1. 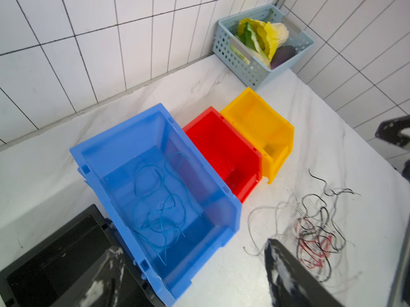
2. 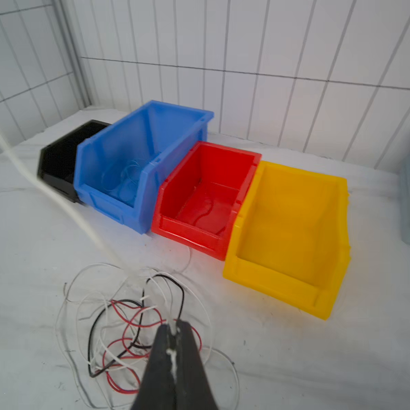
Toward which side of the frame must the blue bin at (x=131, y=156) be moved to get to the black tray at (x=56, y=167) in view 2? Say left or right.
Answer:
left
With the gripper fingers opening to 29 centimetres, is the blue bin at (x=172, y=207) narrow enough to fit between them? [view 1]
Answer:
yes
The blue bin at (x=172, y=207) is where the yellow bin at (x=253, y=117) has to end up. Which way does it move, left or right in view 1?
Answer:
left
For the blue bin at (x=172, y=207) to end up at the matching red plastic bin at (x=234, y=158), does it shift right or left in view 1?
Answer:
right
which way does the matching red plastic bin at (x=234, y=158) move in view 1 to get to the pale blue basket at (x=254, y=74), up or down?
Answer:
up
